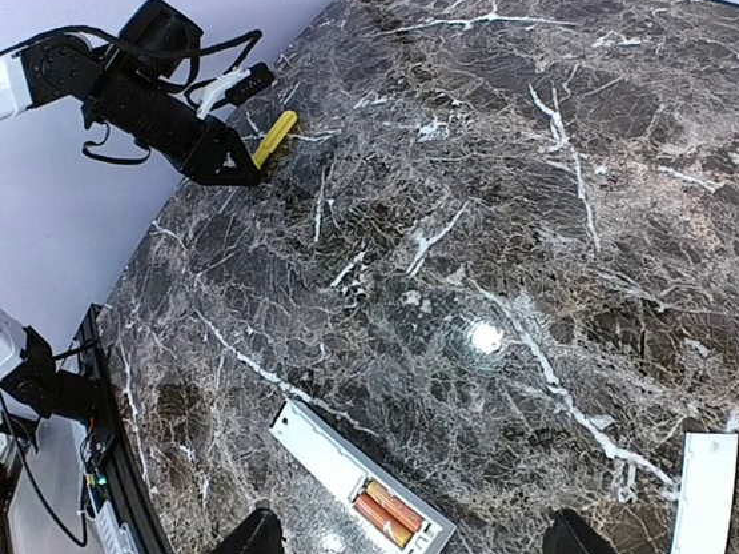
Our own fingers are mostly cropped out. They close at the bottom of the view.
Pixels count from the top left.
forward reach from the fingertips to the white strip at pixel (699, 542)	47 millimetres
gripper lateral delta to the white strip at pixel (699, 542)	Right: 144 millimetres
